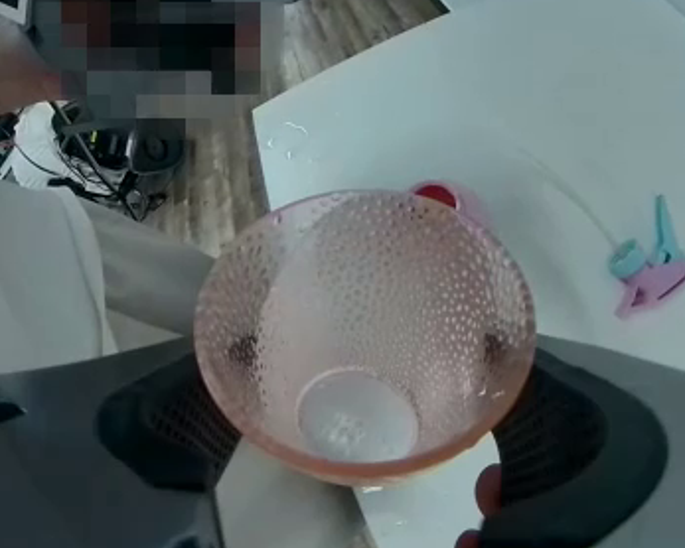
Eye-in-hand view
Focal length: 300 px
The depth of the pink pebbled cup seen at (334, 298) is 9.1 cm.
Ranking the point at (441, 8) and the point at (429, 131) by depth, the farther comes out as the point at (441, 8).
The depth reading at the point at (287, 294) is 8.7 cm.
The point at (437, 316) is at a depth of 8.7 cm.
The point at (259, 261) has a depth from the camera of 8.3 cm.
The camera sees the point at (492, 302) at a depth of 7.5 cm.
